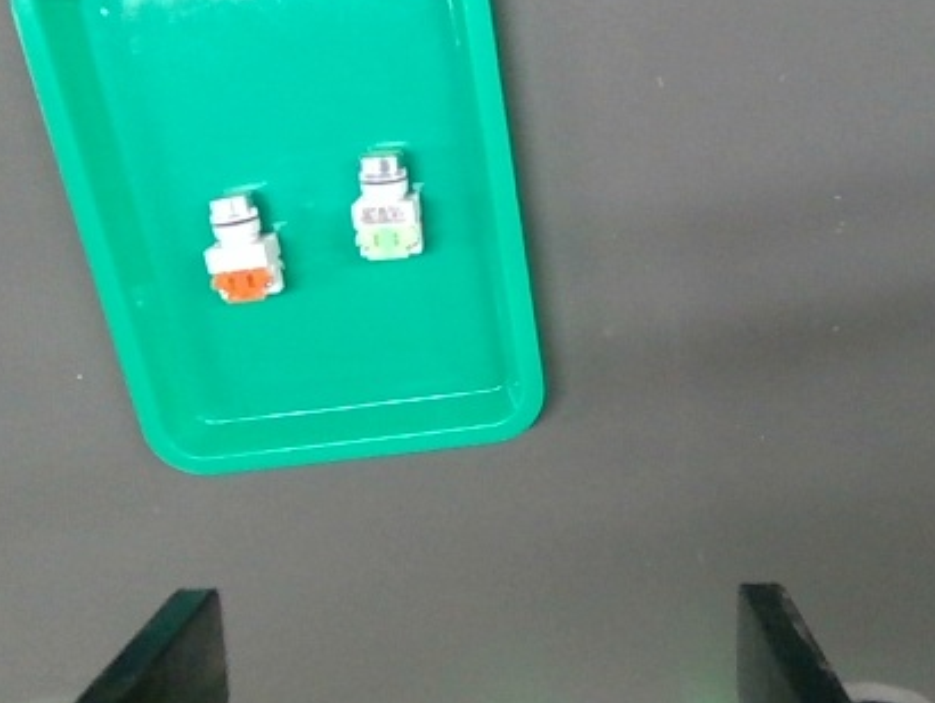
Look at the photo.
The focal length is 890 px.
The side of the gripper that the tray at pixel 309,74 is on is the left.
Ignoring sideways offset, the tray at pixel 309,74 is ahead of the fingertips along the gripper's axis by 376 millimeters.
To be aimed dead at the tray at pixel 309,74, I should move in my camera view up.
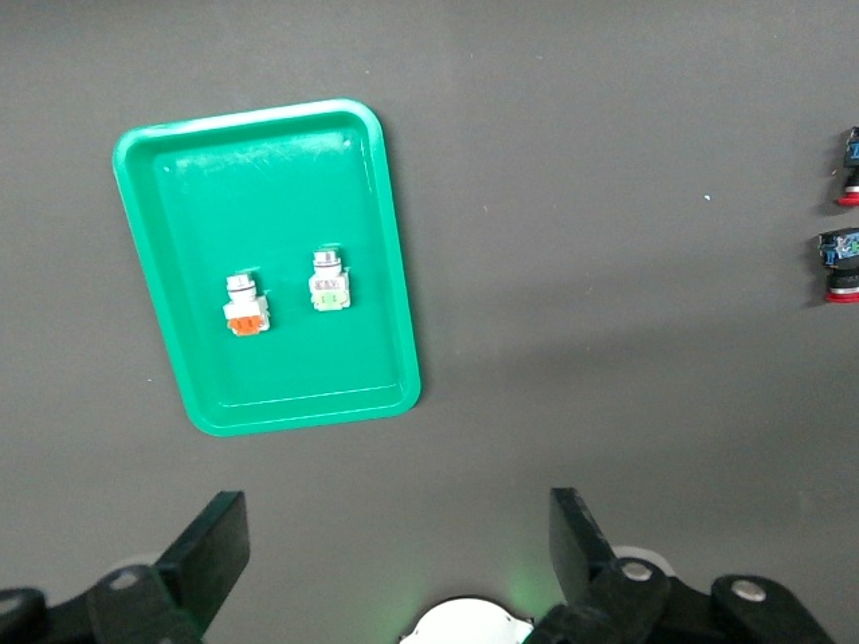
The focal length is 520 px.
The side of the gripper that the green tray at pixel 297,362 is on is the left.
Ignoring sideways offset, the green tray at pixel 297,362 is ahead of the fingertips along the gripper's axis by 425 millimeters.
